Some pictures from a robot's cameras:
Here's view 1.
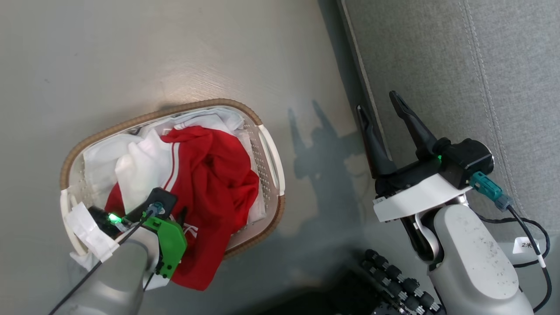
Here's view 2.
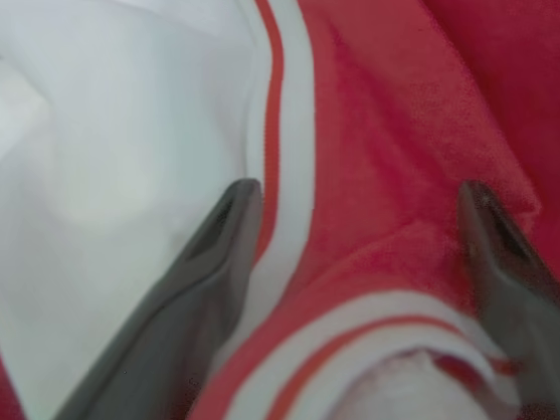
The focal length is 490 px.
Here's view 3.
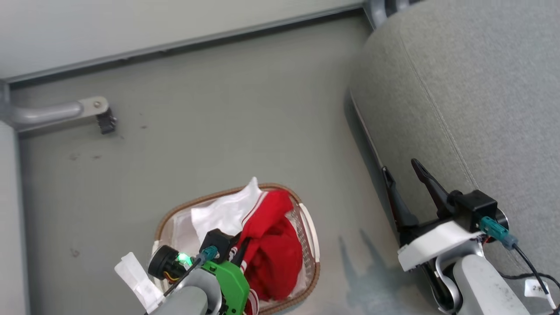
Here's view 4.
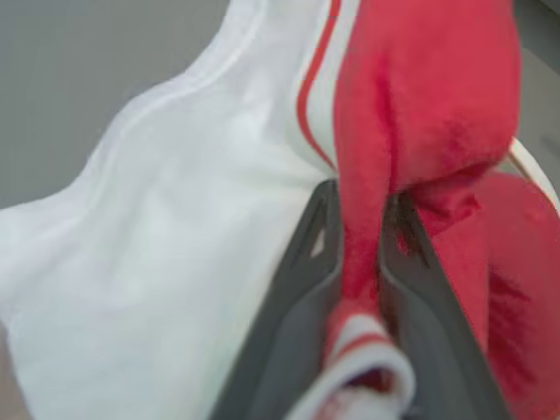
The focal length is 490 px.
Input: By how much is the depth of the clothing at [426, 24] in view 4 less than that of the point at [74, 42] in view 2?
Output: 21 mm
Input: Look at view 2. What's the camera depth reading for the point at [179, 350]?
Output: 75 mm
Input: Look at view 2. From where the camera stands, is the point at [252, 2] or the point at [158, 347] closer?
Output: the point at [158, 347]
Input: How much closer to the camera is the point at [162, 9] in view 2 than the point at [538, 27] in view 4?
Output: 331 mm
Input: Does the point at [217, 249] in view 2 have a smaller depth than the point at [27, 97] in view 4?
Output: yes
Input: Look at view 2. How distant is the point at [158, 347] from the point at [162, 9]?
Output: 94 mm
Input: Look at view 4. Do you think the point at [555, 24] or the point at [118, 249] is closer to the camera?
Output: the point at [118, 249]
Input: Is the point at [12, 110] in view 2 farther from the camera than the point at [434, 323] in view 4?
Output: yes
